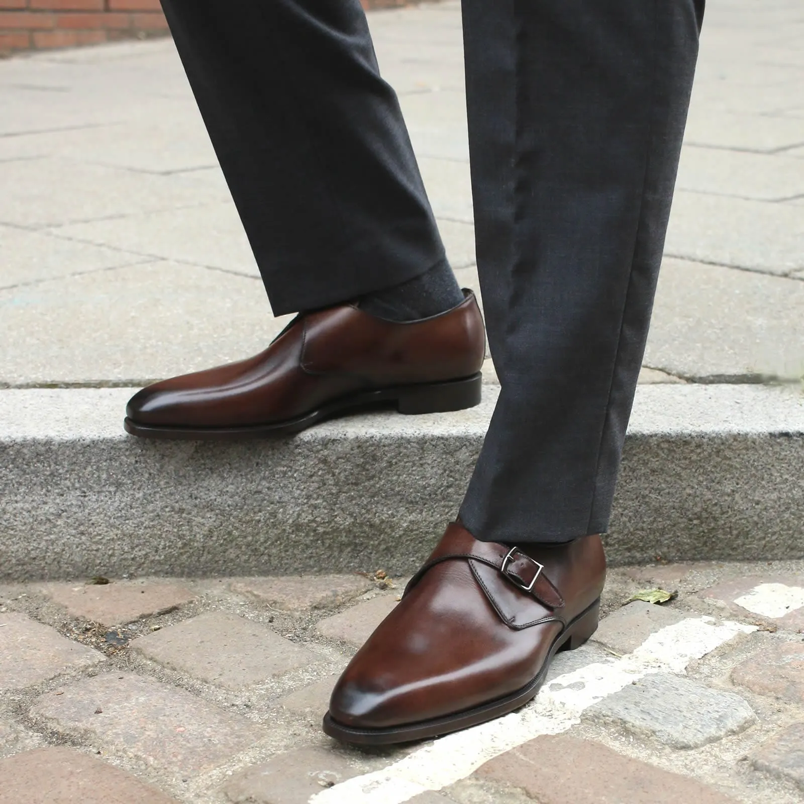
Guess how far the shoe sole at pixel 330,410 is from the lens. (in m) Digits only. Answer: 1.51
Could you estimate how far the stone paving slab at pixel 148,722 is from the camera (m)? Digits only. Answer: 1.29
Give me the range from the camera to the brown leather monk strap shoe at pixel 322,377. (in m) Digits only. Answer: 1.48
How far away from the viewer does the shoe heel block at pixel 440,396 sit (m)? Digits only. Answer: 1.53
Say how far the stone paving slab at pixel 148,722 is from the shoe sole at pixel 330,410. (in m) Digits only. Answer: 0.33
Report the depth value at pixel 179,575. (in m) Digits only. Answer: 1.52
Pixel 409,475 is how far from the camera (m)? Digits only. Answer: 1.50
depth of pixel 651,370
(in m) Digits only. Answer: 1.65
